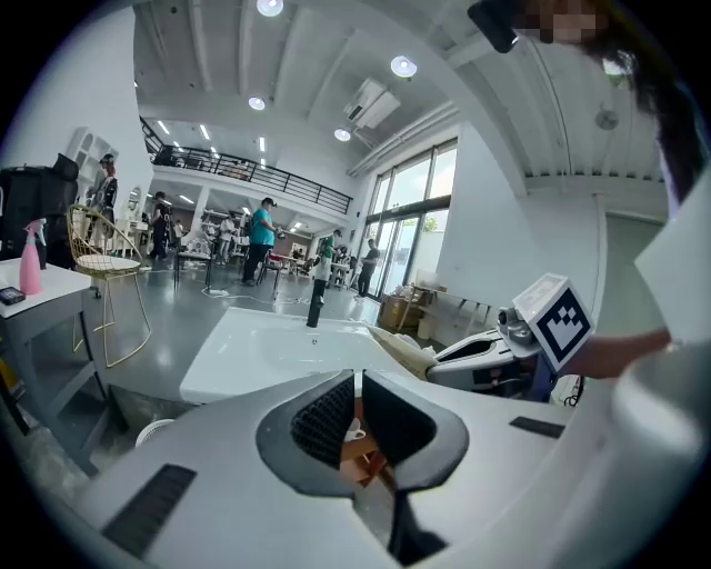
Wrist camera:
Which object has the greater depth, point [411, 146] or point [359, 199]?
point [359, 199]
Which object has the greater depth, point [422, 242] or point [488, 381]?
point [422, 242]
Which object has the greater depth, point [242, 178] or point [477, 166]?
point [242, 178]
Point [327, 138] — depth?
4.95 m
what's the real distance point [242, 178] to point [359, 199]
4.16 m
